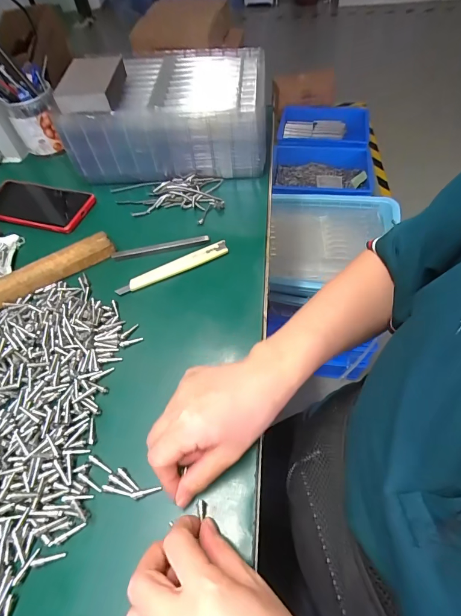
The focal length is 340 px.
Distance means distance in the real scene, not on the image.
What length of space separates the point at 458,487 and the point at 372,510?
0.064 m

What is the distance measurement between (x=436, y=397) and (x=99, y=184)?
0.507 metres

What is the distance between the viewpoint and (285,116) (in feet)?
5.185

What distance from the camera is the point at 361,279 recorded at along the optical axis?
0.317 metres

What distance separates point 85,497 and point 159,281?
22.5 centimetres

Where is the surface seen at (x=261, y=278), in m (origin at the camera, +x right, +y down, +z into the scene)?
(0.037, -0.035, 0.406)

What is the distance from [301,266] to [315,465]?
0.479 m

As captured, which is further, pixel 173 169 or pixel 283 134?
pixel 283 134

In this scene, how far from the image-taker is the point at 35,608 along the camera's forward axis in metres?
0.242

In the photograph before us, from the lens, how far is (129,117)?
0.427 meters

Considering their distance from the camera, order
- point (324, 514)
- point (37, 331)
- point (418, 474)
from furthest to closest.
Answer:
point (37, 331), point (324, 514), point (418, 474)

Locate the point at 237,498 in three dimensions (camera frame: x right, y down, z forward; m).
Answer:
(0.005, 0.150, 0.270)

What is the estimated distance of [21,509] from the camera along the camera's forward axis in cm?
27.5

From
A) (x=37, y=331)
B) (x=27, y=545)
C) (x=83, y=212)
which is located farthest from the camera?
(x=83, y=212)

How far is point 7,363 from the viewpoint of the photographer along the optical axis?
1.152ft

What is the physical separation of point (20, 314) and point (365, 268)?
36.9cm

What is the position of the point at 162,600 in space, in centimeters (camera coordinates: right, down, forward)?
(-4.0, 17.3, 20.2)

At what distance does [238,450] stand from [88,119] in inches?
16.85

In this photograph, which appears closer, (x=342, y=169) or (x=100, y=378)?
(x=100, y=378)

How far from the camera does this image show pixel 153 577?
0.691 ft

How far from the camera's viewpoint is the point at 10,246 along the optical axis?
0.451 meters

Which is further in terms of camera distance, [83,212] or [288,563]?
[83,212]

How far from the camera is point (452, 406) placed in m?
0.186
